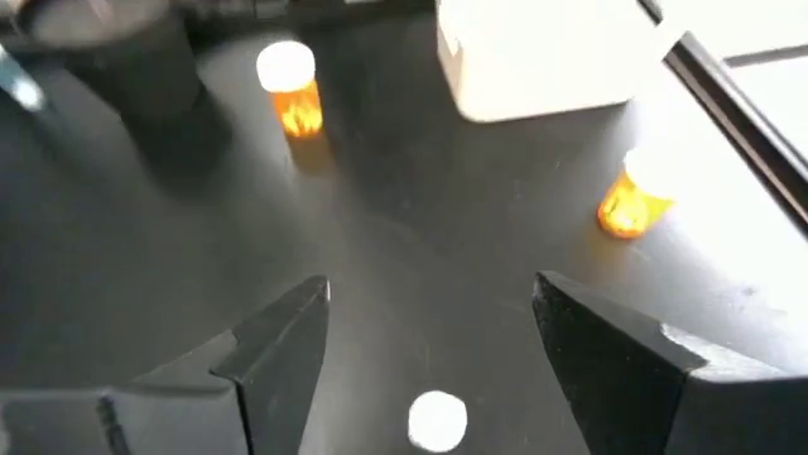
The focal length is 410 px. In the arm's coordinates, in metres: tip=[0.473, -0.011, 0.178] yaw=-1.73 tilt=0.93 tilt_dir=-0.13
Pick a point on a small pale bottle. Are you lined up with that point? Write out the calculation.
Small pale bottle: pixel (437, 418)
Where the gripper would land if it went straight down: (429, 389)
Gap right in the picture ≈ 0.003 m
Gap up in the picture ≈ -0.014 m
Picture right, in the arm's axes = (cos(yaw), sin(yaw)) = (cos(-1.73), sin(-1.73)) = (-0.159, -0.987)
Picture up, in the arm's axes = (-sin(yaw), cos(yaw)) = (0.987, -0.159)
Move = gap right * picture right + gap up * picture up = 0.003 * (-0.159, -0.987) + (-0.014) * (0.987, -0.159) = (-0.014, -0.001) m
New position = tip + move = (0.473, -0.011) + (-0.014, -0.001) = (0.459, -0.012) m
Length of the move = sqrt((-0.014)^2 + (-0.001)^2) = 0.014 m
Lined up (within 0.02 m)? 0.014 < 0.02, so yes
